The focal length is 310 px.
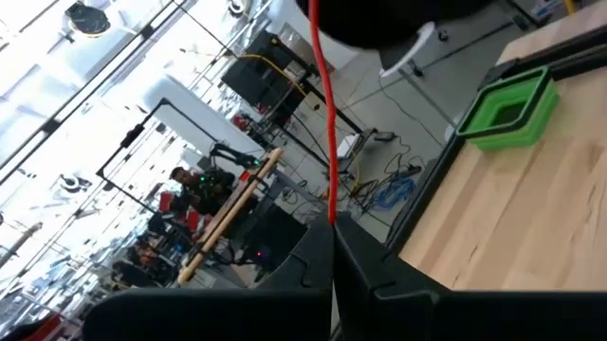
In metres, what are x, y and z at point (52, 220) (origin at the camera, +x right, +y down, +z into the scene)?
(-2.555, 0.472, 3.064)

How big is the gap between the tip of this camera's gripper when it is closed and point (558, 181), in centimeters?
38.1

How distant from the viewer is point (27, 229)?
2.991m

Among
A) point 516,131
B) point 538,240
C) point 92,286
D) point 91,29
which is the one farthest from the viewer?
point 92,286

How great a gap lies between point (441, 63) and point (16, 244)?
445.3 centimetres

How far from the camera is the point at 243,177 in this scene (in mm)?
2797

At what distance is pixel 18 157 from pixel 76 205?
0.638 meters

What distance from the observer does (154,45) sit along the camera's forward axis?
3.273 meters

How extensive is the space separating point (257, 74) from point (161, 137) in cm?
140.0

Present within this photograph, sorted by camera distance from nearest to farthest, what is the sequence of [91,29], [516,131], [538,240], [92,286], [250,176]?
[538,240] < [516,131] < [250,176] < [91,29] < [92,286]

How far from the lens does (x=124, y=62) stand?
10.079 feet

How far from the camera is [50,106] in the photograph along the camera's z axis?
288.8 cm

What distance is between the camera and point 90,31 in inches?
114.87

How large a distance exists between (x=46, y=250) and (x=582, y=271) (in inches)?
159.19

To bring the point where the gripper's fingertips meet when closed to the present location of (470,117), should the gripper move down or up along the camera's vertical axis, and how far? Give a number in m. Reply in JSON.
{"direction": "up", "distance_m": 0.113}

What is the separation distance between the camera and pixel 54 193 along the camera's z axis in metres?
3.032

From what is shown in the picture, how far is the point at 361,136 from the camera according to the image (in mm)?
2924

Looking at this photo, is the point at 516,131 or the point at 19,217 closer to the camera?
the point at 516,131

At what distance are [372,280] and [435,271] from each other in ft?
1.341

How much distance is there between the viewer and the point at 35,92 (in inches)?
111.70

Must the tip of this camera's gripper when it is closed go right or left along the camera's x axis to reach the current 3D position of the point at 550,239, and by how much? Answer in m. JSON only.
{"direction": "right", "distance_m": 0.250}

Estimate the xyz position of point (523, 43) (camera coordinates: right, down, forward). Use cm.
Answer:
(42.9, -25.8, 60.1)

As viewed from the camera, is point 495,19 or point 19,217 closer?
point 495,19

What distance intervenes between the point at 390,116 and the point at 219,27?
2284 mm

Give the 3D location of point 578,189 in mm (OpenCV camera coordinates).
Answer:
(299, 18, 334)

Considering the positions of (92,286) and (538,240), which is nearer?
(538,240)

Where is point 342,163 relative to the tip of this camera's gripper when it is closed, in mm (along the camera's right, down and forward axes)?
(339, -115, 2815)
